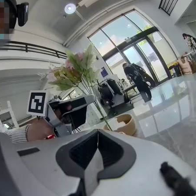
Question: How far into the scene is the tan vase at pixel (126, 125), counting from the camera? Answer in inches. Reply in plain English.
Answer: The depth of the tan vase at pixel (126, 125) is 12.6 inches.

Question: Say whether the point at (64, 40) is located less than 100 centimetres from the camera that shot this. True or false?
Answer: False.

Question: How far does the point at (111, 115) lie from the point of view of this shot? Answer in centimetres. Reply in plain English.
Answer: The point at (111, 115) lies at roughly 294.5 centimetres from the camera.

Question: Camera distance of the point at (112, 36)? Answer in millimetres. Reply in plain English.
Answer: Measured from the camera, the point at (112, 36) is 2913 millimetres away.

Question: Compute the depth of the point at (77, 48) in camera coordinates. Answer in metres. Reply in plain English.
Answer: From the viewpoint of this photo, the point at (77, 48) is 3.434 metres away.

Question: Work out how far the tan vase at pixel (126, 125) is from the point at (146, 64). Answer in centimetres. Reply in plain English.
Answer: The distance separating the tan vase at pixel (126, 125) and the point at (146, 64) is roughly 377.8 centimetres.

